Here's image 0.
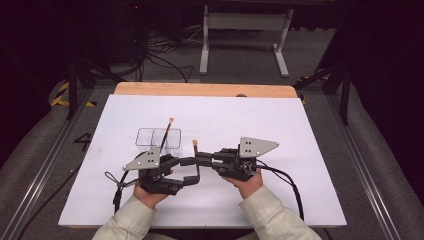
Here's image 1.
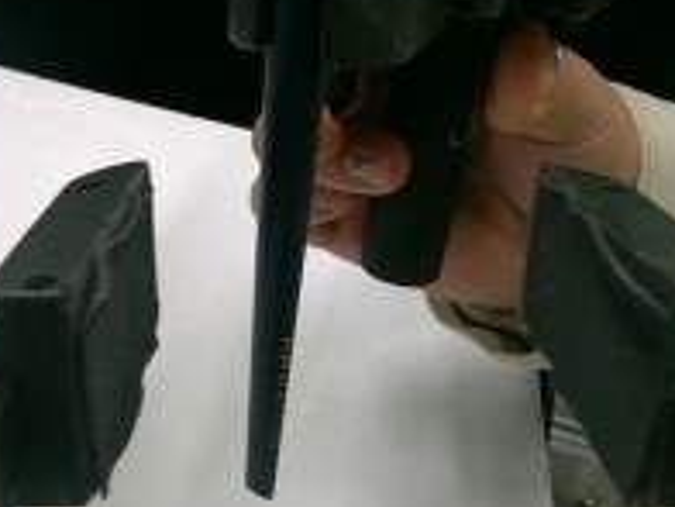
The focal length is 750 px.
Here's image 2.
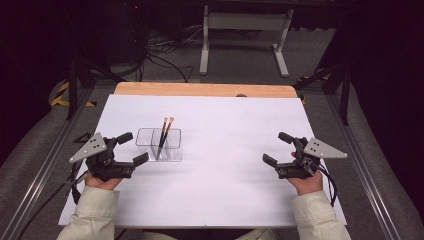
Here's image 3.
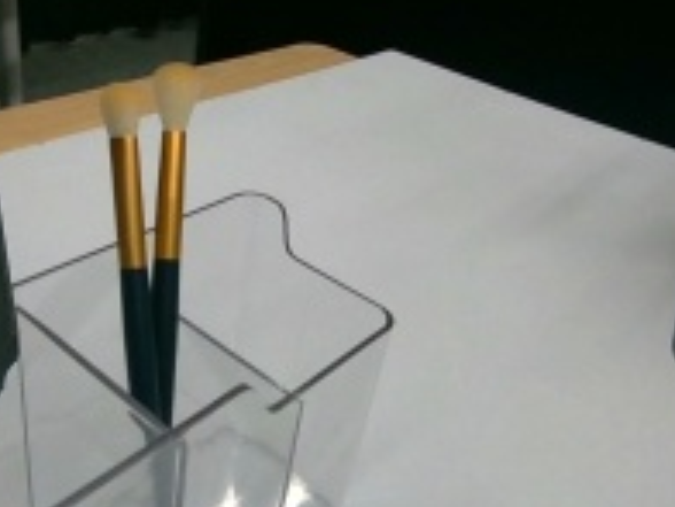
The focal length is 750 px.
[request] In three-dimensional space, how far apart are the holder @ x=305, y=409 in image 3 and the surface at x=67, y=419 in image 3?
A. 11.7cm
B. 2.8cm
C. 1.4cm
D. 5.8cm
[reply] D
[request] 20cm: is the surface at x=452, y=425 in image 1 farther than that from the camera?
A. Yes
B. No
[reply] A
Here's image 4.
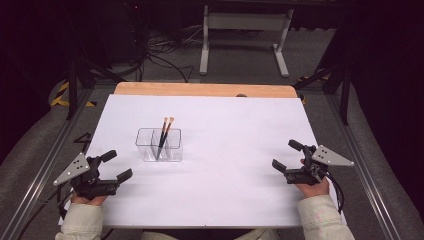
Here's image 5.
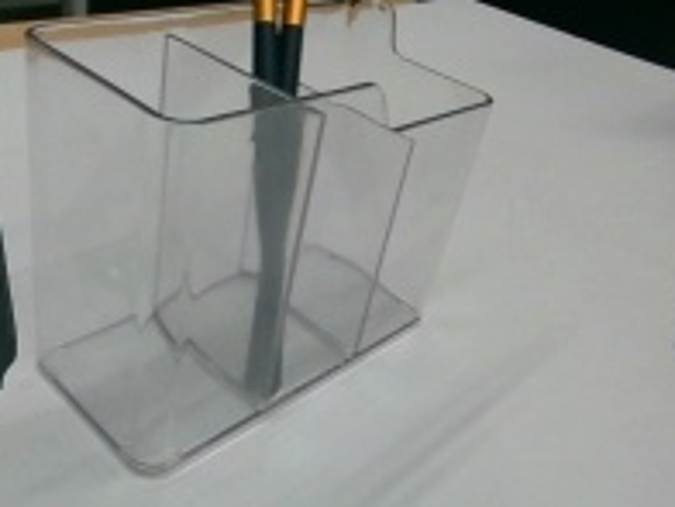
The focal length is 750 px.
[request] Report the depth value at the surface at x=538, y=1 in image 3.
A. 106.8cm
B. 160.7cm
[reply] A
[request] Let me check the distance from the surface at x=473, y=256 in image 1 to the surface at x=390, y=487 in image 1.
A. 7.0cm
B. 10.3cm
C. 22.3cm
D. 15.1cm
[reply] B
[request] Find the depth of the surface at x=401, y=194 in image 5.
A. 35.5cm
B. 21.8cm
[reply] B
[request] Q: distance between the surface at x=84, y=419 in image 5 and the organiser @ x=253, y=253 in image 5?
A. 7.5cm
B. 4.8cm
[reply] A
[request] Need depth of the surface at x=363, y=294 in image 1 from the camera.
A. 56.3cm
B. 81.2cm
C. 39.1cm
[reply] C
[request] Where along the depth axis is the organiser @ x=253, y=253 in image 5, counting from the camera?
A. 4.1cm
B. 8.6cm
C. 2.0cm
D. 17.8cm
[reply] D
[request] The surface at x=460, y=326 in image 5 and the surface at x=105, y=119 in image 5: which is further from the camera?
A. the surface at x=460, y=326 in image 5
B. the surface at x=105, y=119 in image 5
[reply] A
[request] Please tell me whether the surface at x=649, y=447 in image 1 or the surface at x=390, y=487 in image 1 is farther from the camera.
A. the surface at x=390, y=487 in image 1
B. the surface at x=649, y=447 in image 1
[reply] A
